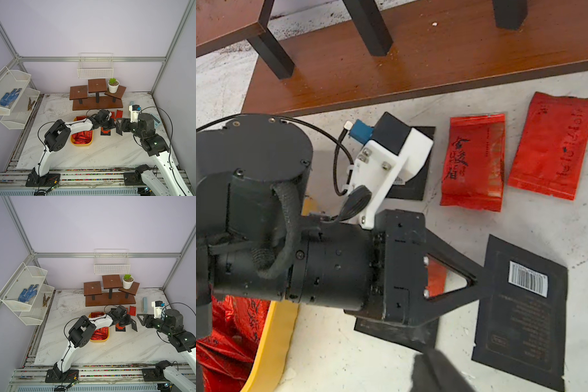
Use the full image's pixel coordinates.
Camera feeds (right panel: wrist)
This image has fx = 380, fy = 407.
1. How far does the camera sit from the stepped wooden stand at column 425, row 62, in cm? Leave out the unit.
48.0
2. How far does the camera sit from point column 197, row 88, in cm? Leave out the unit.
67.1
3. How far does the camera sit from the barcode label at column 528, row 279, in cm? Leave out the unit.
35.8
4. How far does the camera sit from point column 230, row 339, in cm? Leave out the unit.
37.5
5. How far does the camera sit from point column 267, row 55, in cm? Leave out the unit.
51.7
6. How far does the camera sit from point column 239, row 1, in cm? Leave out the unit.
42.0
